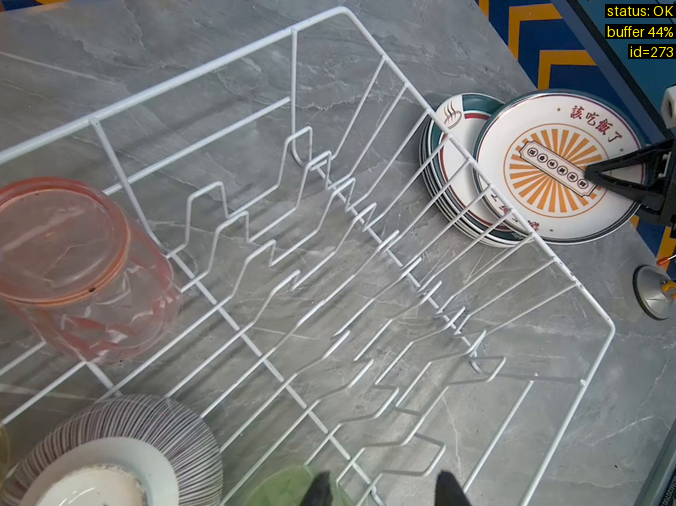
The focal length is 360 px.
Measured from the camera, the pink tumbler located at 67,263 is one hundred seventy-two millimetres away.
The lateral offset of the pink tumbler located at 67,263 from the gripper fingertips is one hundred fifty millimetres to the left.
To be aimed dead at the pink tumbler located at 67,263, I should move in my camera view up.
